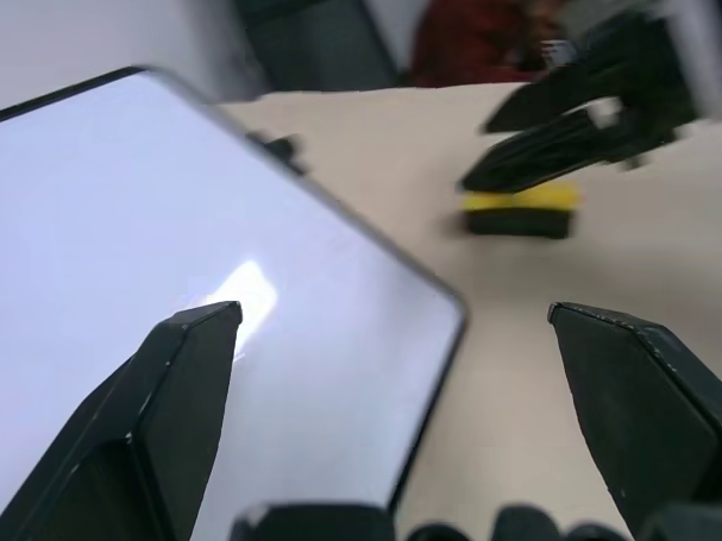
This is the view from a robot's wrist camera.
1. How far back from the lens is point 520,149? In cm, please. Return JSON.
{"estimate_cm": 23.6}
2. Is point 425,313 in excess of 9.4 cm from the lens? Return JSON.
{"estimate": true}
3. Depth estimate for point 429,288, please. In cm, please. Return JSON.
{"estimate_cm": 22.4}
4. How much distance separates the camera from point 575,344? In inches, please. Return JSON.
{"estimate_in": 3.8}
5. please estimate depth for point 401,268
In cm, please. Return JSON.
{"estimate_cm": 22.5}
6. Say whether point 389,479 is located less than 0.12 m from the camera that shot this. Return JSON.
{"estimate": false}
